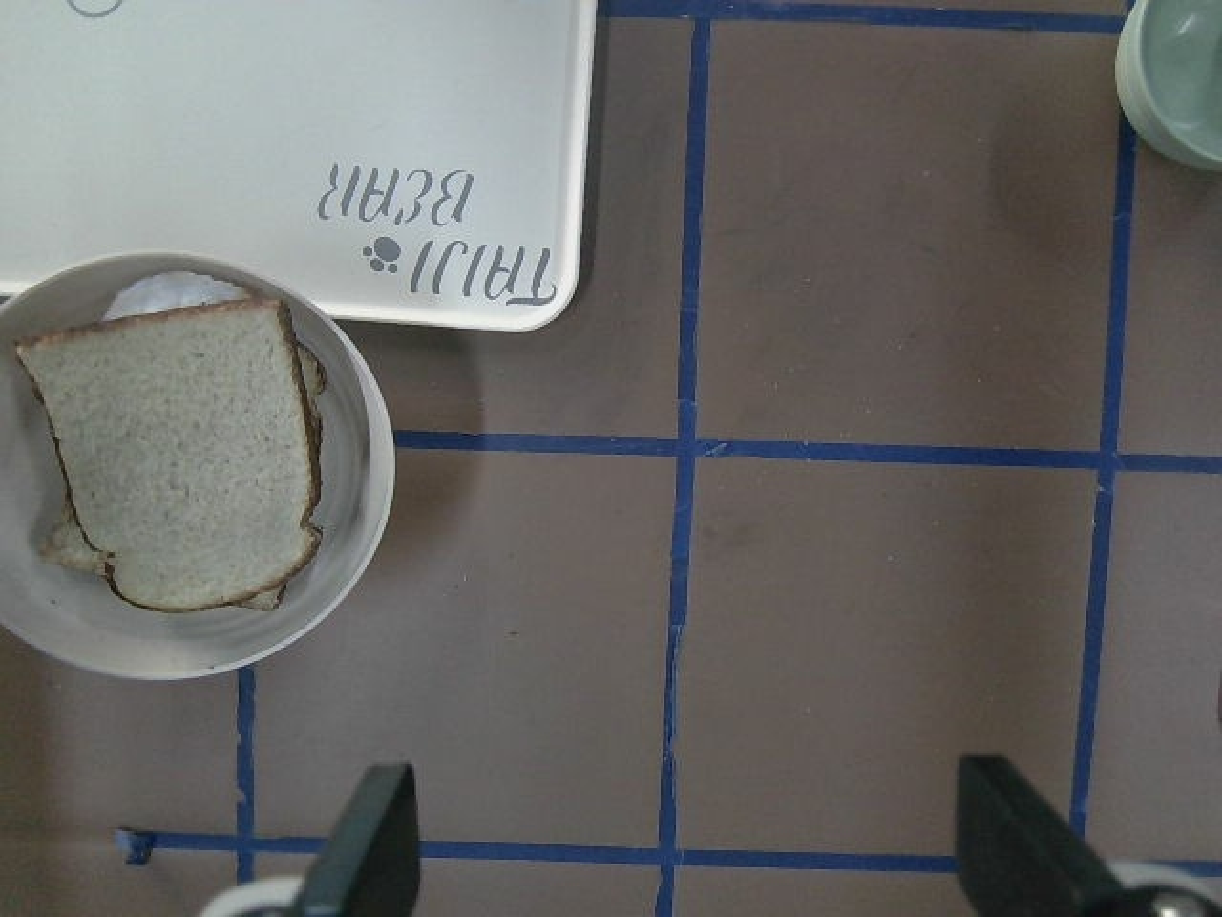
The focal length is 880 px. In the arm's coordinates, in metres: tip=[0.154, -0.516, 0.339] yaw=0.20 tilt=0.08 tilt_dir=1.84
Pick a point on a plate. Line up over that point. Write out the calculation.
Plate: at (65, 612)
Spot straight below the gripper: (642, 553)
Error right in the image ≈ -0.277 m
Error up in the image ≈ -0.013 m
Image right, in the arm's axes = (cos(yaw), sin(yaw)) = (cos(0.20), sin(0.20)) = (0.980, 0.199)
Image up, in the arm's axes = (-sin(yaw), cos(yaw)) = (-0.199, 0.980)
Move = error right × image right + error up × image up = -0.277 × (0.980, 0.199) + (-0.013) × (-0.199, 0.980) = (-0.269, -0.068) m
New position = tip + move = (0.154, -0.516) + (-0.269, -0.068) = (-0.115, -0.584) m
Distance to move = √((-0.269)² + (-0.068)²) = 0.277 m
Lined up before the move (within 0.02 m)? 0.277 ≥ 0.02, so no
